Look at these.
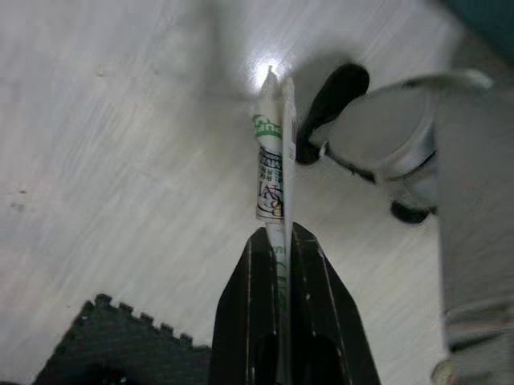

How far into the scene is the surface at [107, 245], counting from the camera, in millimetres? 635
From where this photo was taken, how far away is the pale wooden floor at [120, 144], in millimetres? 579
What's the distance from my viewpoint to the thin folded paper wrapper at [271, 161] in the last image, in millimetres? 101
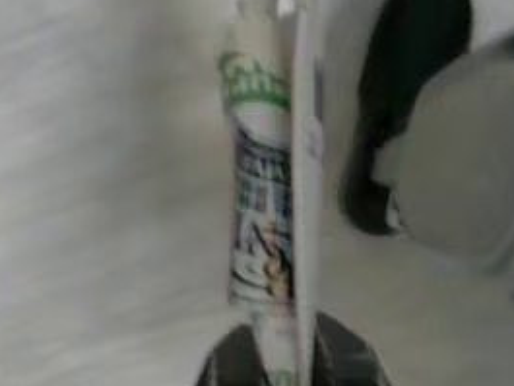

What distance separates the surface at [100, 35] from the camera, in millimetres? 551
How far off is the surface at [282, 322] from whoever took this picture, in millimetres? 95
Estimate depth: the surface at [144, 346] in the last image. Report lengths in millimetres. 584
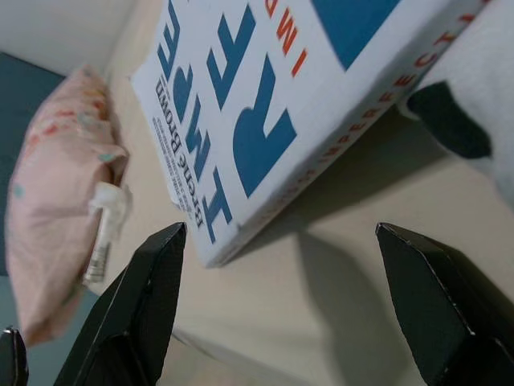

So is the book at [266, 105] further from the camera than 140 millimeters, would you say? nope
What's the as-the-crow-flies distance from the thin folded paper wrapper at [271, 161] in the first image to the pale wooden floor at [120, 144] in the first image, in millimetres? 545
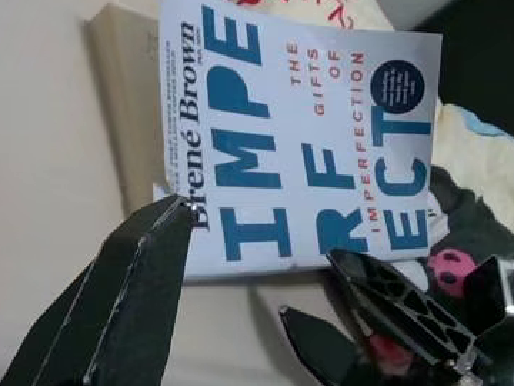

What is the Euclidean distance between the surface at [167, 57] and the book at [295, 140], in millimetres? 82
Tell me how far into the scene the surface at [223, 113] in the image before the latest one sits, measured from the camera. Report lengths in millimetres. 131
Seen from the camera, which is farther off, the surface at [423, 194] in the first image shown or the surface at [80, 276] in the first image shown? surface at [80, 276] in the first image shown
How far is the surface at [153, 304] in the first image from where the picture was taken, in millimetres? 687
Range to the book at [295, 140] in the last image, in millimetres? 312
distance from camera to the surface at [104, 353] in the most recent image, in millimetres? 75
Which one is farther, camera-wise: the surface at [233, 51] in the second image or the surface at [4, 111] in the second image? surface at [4, 111] in the second image
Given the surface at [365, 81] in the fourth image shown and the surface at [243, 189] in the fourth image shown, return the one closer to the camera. surface at [243, 189] in the fourth image shown
